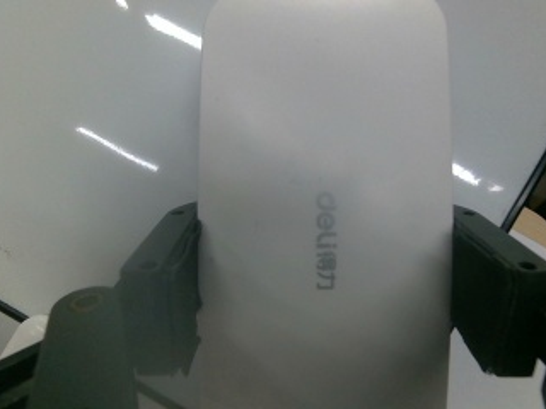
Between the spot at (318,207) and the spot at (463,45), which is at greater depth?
Looks like the spot at (463,45).
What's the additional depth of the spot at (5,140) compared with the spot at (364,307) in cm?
The spot at (5,140) is farther by 3.9 cm.
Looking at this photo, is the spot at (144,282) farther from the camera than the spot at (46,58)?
No
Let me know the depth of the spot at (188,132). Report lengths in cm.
Depth: 11.8 cm.
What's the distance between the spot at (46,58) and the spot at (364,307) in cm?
~12.3 cm
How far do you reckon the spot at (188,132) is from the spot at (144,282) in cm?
It comes to 6.3 cm.
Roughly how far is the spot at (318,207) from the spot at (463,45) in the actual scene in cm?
Close to 7.3 cm.
